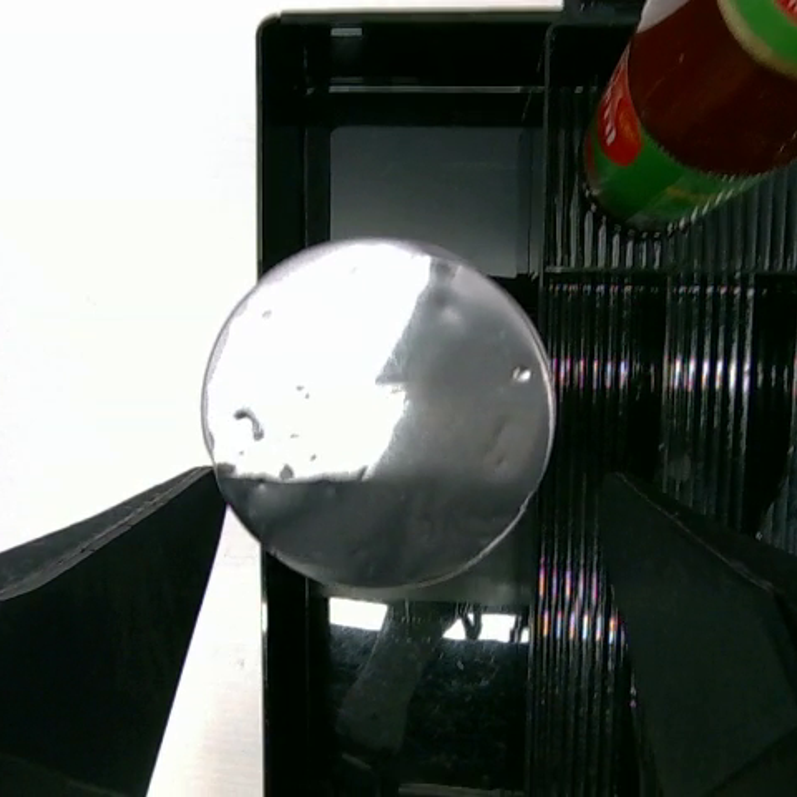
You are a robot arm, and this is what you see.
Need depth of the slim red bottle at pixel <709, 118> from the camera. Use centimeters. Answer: 14cm.
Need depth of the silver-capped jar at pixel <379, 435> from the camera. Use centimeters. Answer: 10cm.
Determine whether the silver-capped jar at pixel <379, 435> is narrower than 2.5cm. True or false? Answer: False.
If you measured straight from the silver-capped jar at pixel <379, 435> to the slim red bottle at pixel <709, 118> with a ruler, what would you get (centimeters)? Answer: 10cm.
